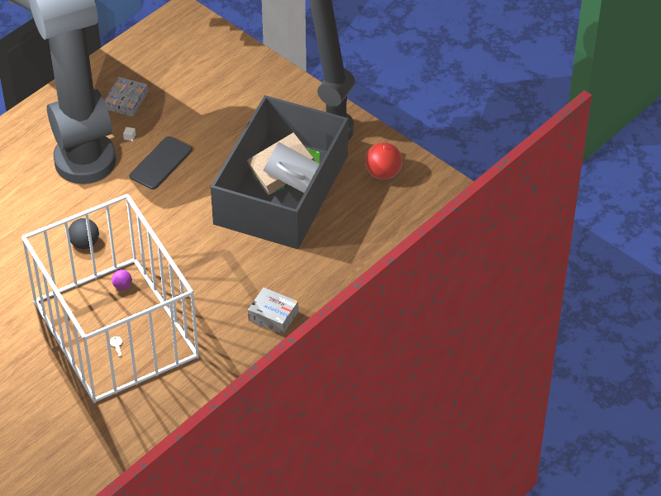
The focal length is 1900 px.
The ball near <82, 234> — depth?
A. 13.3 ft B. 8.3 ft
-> A.
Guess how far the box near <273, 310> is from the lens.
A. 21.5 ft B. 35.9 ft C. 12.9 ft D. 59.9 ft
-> C.
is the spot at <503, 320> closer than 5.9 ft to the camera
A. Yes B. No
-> B.
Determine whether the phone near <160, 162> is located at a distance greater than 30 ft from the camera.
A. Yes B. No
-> B.
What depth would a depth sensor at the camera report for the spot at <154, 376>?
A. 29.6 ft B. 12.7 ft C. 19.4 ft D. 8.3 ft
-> B.
